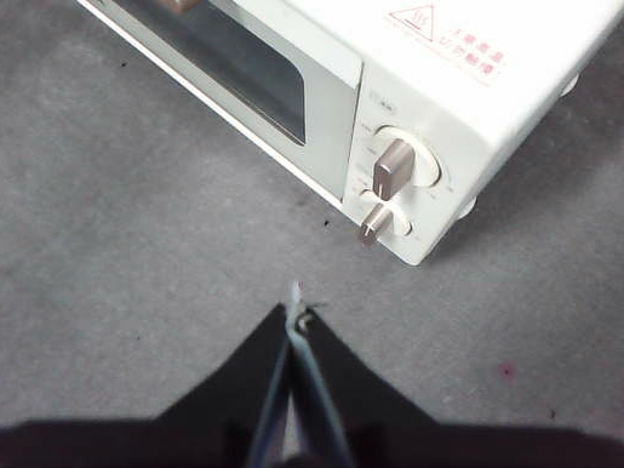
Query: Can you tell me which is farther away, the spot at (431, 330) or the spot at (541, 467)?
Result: The spot at (431, 330).
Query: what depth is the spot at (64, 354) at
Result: 374 millimetres.
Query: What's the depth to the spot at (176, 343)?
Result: 378 millimetres.
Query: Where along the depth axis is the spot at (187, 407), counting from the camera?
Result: 83 millimetres.
